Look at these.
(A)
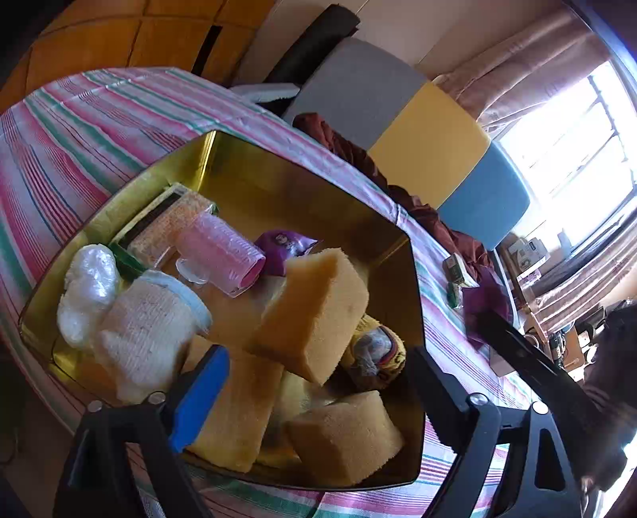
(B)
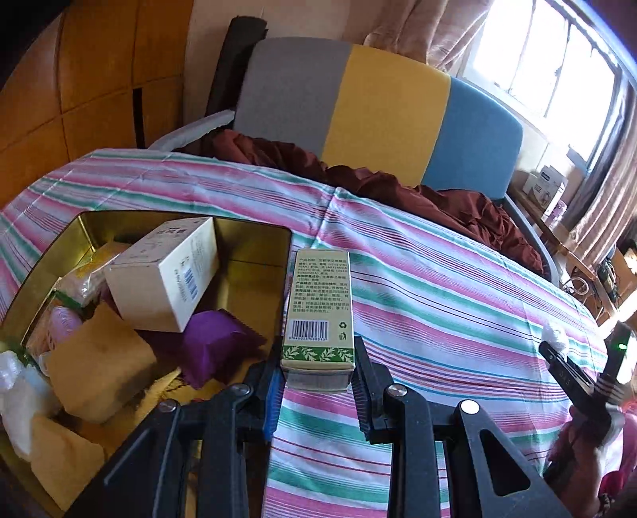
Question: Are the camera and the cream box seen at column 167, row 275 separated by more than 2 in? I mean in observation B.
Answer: yes

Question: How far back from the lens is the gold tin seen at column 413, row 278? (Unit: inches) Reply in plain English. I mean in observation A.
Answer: Close to 9.7 in.

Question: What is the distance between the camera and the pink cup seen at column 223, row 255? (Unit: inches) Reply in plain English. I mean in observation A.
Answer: The pink cup seen at column 223, row 255 sits about 6.5 in away.

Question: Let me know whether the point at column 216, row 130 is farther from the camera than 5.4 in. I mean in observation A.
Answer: yes

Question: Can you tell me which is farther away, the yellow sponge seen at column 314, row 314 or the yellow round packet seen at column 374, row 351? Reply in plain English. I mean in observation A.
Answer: I think the yellow round packet.

